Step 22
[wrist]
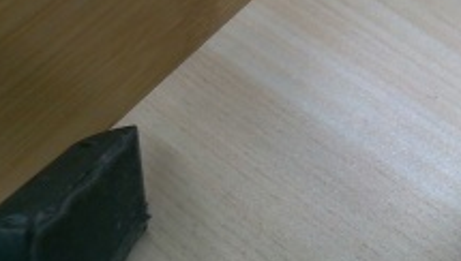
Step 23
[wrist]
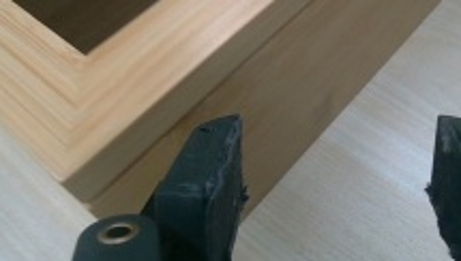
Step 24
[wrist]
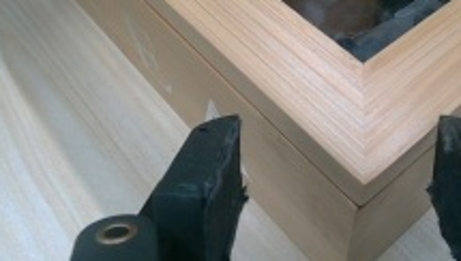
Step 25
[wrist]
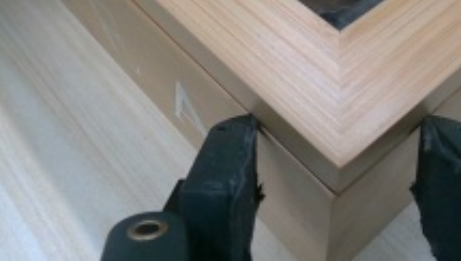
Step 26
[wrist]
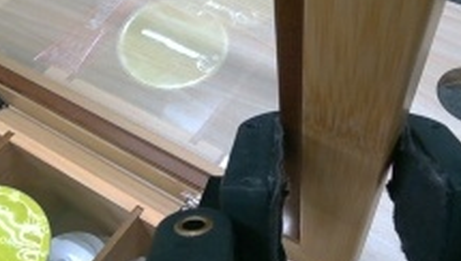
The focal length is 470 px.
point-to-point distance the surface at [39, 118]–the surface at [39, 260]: 6.1 centimetres
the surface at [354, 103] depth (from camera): 7.6 centimetres
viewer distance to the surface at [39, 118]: 21.0 centimetres
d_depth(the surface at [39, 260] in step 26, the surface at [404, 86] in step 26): 11.1 centimetres
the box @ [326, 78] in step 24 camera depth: 11.0 centimetres
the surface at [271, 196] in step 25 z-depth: 13.0 centimetres
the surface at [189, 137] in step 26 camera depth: 29.0 centimetres
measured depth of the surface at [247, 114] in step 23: 13.8 centimetres
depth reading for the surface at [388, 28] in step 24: 17.6 centimetres
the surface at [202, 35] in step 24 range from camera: 12.3 centimetres
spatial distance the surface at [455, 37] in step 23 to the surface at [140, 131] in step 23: 16.8 centimetres
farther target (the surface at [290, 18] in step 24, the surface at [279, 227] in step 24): the surface at [279, 227] in step 24
